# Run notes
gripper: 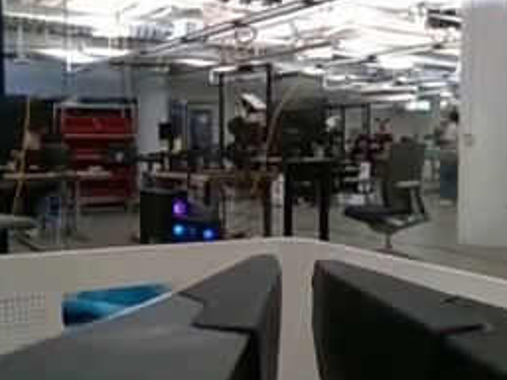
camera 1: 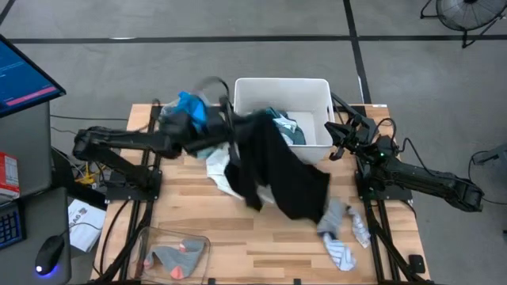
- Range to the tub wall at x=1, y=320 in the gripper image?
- ~42 centimetres
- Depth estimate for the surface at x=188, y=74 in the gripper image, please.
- ~576 centimetres
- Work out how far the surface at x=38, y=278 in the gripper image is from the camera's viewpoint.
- ~43 centimetres
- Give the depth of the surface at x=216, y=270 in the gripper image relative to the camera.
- ~45 centimetres
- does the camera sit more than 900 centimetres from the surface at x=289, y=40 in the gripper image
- nope
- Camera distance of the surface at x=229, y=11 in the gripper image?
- ~572 centimetres
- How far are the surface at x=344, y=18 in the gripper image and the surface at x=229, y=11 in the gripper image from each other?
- ~105 centimetres
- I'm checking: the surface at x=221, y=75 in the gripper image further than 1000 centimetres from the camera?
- nope
